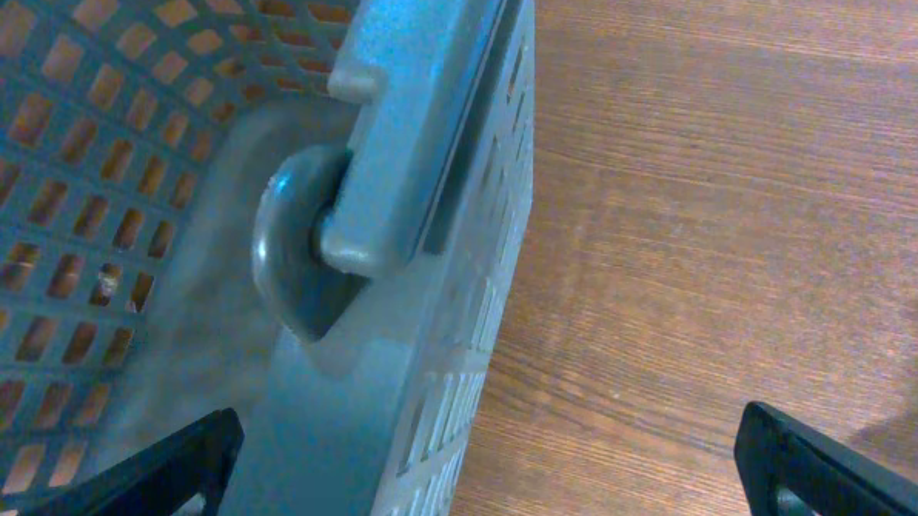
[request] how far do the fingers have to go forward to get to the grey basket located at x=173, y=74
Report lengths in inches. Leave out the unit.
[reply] 10.0
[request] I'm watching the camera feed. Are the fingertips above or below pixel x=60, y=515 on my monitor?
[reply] above
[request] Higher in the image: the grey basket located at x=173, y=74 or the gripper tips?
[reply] the grey basket located at x=173, y=74
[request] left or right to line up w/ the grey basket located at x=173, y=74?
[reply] left
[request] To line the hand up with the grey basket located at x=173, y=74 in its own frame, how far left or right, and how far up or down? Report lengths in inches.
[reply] left 7.8 / up 1.6
